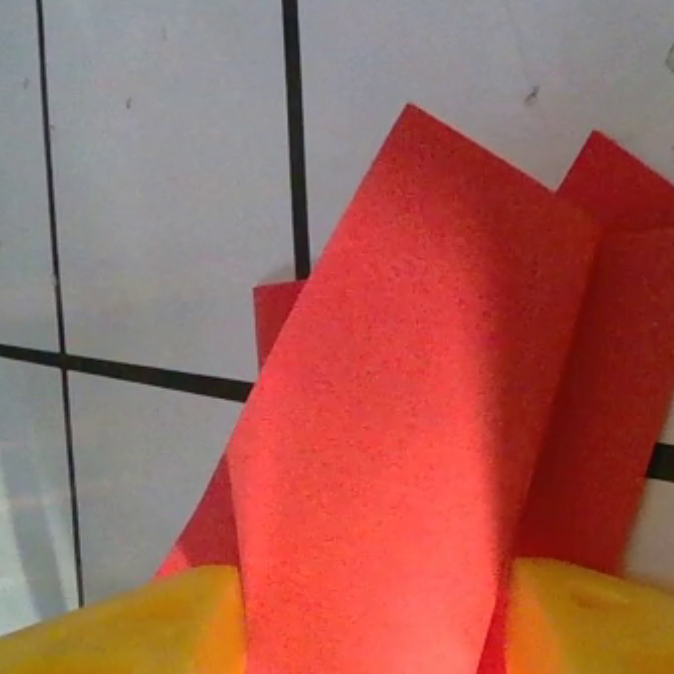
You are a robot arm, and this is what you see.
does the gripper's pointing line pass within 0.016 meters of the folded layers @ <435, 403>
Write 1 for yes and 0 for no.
0
